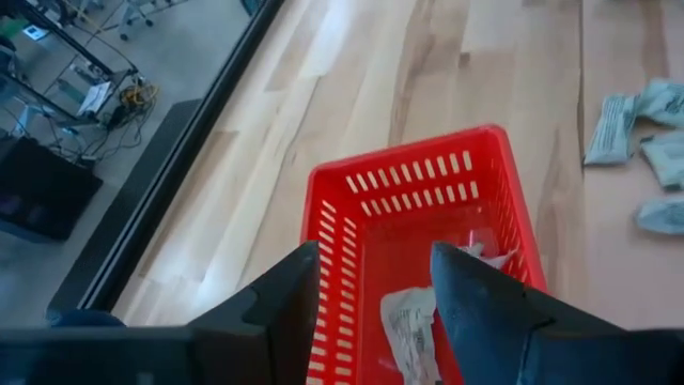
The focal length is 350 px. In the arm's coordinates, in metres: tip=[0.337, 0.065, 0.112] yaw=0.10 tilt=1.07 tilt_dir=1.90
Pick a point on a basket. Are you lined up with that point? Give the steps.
Basket: at (398, 198)
Where the gripper would land if lowered vertically: (435, 339)
Error right in the picture ≈ -0.008 m
Error up in the picture ≈ 0.083 m
Picture right, in the arm's axes = (cos(yaw), sin(yaw)) = (cos(0.10), sin(0.10)) = (0.995, 0.100)
Picture up, in the arm's axes = (-sin(yaw), cos(yaw)) = (-0.100, 0.995)
Move = error right · picture right + error up · picture up = -0.008 · (0.995, 0.100) + 0.083 · (-0.100, 0.995) = (-0.016, 0.082) m
New position = tip + move = (0.337, 0.065) + (-0.016, 0.082) = (0.321, 0.147) m
Length of the move = √((-0.016)² + 0.082²) = 0.084 m
Lined up (within 0.02 m)? 0.084 ≥ 0.02, so no
